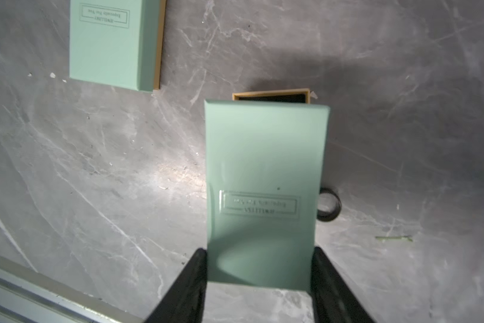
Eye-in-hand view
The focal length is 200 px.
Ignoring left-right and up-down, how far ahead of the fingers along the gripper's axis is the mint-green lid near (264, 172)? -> 6mm
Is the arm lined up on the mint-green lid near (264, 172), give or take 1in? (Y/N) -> N
